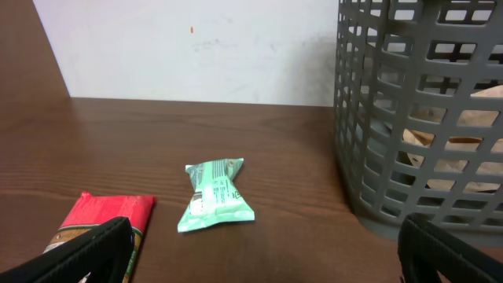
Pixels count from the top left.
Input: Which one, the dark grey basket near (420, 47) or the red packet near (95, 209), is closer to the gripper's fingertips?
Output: dark grey basket
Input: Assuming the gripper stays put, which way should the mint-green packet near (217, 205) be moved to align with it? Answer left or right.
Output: right
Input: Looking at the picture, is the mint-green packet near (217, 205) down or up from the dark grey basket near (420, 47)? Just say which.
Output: down
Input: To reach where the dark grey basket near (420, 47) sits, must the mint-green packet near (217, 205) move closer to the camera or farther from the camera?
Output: closer
